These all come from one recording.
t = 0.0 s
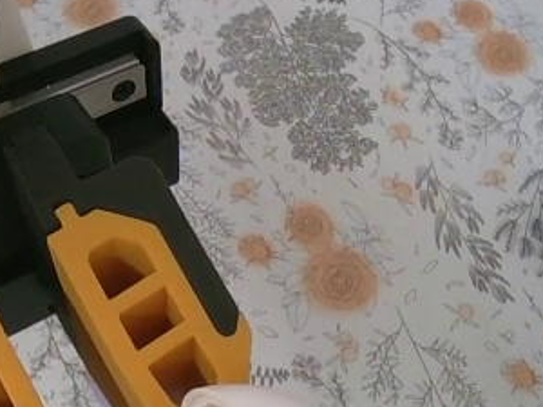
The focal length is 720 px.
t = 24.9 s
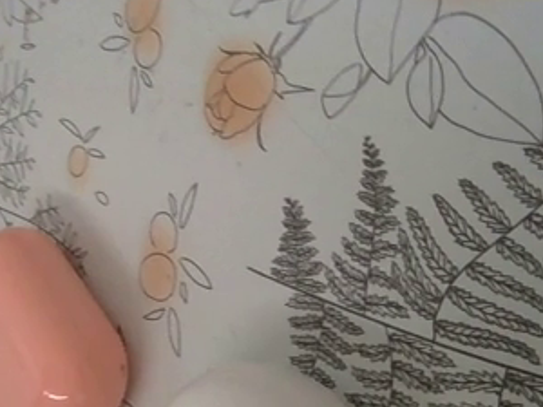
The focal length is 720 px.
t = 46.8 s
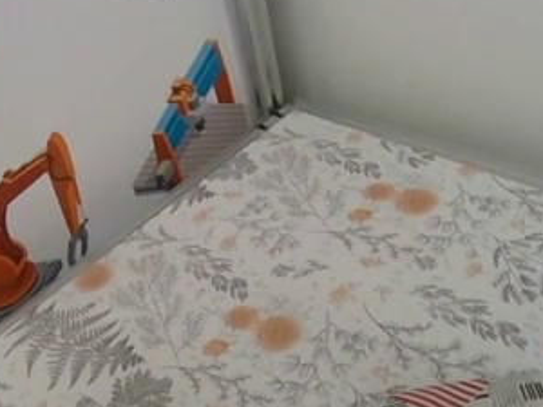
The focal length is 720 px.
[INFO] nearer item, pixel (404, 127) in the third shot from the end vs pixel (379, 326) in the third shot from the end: Pixel (379, 326) in the third shot from the end
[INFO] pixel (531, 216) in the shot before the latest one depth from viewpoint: 0.102 m
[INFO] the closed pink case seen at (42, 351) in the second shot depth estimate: 0.152 m
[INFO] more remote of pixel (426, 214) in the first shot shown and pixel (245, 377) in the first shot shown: Pixel (426, 214) in the first shot shown
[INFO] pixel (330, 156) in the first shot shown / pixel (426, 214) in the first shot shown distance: 0.075 m
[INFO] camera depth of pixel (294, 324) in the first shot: 0.432 m
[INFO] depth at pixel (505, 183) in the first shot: 0.491 m
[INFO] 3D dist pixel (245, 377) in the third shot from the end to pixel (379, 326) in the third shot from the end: 0.320 m
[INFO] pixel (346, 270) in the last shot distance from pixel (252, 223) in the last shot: 0.124 m
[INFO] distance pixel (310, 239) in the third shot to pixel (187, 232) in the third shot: 0.134 m
